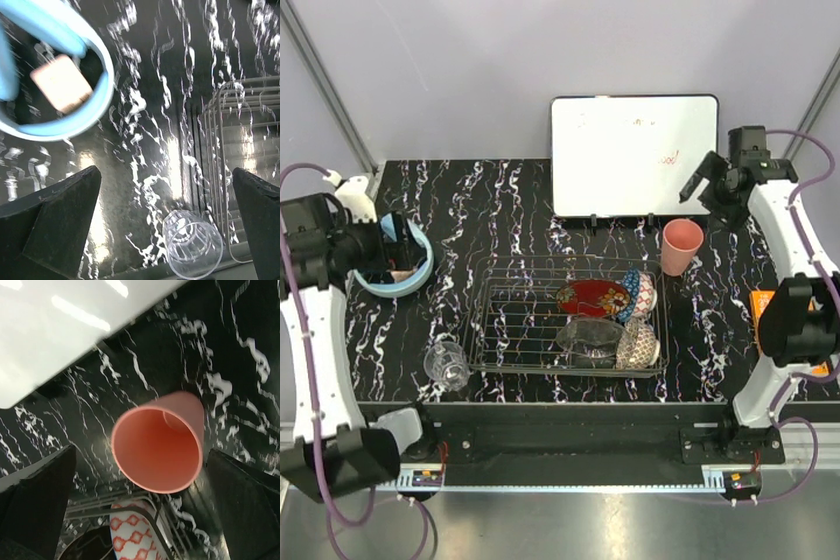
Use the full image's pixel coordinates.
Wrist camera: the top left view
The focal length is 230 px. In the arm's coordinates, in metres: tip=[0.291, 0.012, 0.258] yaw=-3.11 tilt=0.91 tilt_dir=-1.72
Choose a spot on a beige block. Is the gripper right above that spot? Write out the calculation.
Beige block: pixel (62, 81)
Where the gripper would land: (137, 156)
Error right in the image ~ -0.109 m
Error up in the image ~ 0.103 m
Image right, in the arm's axes = (cos(yaw), sin(yaw)) = (cos(-3.11), sin(-3.11)) = (-1.000, -0.032)
Image up, in the arm's axes = (-sin(yaw), cos(yaw)) = (0.032, -1.000)
Move = error right * image right + error up * image up = -0.109 * (-1.000, -0.032) + 0.103 * (0.032, -1.000) = (0.112, -0.100) m
Goal = tip + move = (0.291, 0.012) + (0.112, -0.100) = (0.403, -0.088) m
Distance to move = sqrt(0.112**2 + (-0.100)**2) = 0.150 m
Lined up (within 0.02 m)? 0.150 >= 0.02, so no
